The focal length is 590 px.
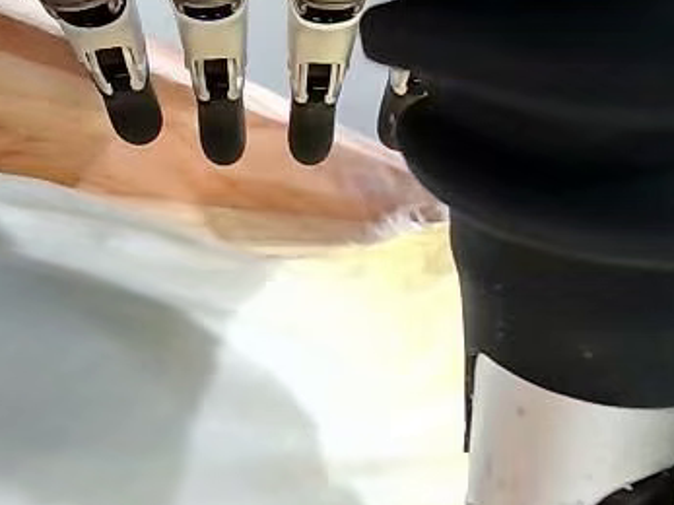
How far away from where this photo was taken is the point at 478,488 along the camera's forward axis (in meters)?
0.103

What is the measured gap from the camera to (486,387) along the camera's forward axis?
92mm

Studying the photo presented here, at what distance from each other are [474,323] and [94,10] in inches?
4.24

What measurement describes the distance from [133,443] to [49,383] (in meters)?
0.028

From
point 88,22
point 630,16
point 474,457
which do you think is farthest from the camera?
point 88,22

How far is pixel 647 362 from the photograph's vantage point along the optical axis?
7.6 centimetres

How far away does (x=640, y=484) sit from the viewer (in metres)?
0.089

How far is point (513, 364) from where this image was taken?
85 mm

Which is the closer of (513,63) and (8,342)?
(513,63)

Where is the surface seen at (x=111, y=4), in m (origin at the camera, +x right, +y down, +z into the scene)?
(-0.051, -0.056, 0.133)

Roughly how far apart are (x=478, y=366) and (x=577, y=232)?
35mm

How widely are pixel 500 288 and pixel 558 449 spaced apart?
0.091ft

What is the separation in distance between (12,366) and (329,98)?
115mm

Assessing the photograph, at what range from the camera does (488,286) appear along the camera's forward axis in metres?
0.080

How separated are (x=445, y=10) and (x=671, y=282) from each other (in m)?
0.039

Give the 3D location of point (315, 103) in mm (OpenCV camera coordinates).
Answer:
(-7, -43, 177)

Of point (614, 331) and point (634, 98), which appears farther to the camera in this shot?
point (614, 331)

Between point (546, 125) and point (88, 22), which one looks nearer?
point (546, 125)

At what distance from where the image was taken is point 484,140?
6.6 cm

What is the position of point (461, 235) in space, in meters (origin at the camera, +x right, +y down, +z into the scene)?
(0.016, -0.002, 0.080)

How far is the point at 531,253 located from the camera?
0.237ft

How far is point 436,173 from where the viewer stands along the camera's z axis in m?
0.071

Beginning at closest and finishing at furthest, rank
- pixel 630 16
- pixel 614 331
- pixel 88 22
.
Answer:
1. pixel 630 16
2. pixel 614 331
3. pixel 88 22
